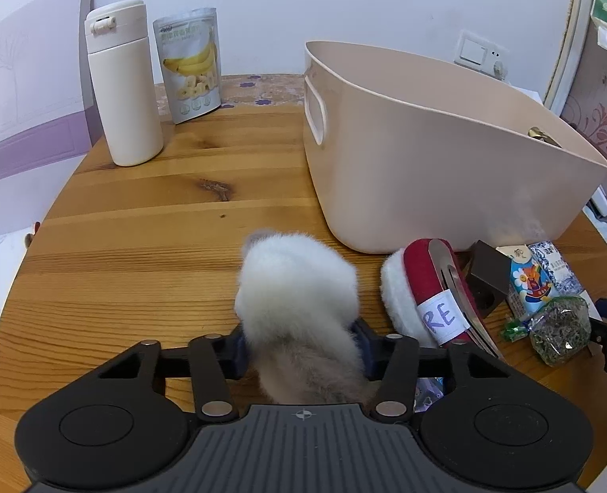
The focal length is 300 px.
- estimated 3D distance, the point at (384, 62) to the point at (200, 217): 25.1 cm.
- farther item, the point at (384, 62) vs the point at (200, 217): The point at (384, 62).
- camera depth of the point at (190, 354): 8.7 cm.
- farther from viewpoint the point at (263, 21) vs the point at (329, 366): The point at (263, 21).
- depth reading for the point at (448, 63): 27.1 cm.
- line length the point at (448, 63) to the point at (329, 366): 35.0 cm.
- the point at (190, 354) ↔ the point at (382, 203) distance: 12.9 cm.
- distance camera to the point at (382, 203): 16.6 cm.
